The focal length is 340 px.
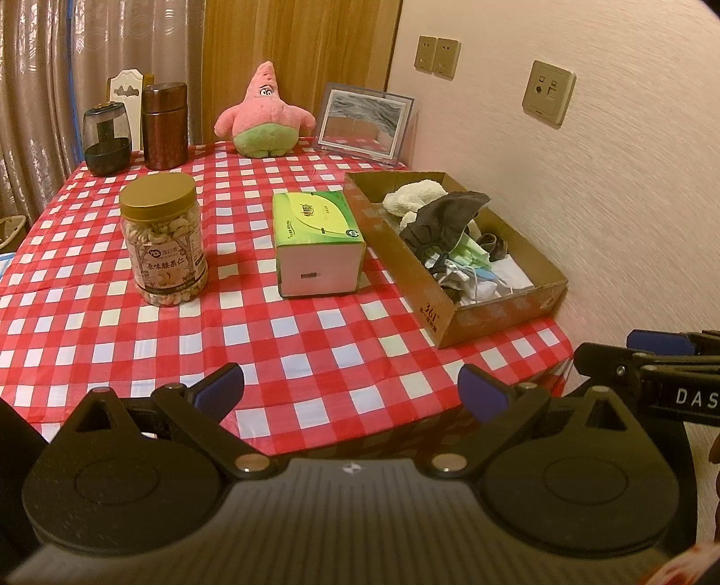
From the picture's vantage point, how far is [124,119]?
1.921 feet

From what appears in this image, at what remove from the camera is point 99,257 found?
409 mm

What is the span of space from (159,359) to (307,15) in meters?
0.833

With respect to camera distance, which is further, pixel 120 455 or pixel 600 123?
pixel 600 123

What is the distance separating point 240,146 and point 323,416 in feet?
2.106

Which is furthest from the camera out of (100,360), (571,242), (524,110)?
(524,110)

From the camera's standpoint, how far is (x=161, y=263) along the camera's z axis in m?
0.331

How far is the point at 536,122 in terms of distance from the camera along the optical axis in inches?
16.31

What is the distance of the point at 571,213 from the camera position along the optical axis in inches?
15.33

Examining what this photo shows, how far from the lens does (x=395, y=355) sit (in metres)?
0.357

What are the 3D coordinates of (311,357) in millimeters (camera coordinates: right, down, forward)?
(-42, 75, 343)

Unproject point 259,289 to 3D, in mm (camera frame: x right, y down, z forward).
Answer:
(-115, 5, 410)

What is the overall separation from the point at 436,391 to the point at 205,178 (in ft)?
1.960

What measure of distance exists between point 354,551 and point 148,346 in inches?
14.22

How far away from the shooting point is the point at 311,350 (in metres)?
0.350

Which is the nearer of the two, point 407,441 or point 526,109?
point 407,441

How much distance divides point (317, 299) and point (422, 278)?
0.129 meters

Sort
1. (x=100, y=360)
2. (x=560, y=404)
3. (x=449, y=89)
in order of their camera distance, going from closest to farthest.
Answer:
(x=560, y=404)
(x=100, y=360)
(x=449, y=89)

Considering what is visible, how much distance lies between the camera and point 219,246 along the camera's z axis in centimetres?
46.7

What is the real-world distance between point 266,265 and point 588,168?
46.1cm

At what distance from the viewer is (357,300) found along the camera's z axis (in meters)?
0.415

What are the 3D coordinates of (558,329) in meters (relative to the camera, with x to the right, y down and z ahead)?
(0.300, 0.065, 0.419)

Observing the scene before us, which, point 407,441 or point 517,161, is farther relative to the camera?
point 517,161
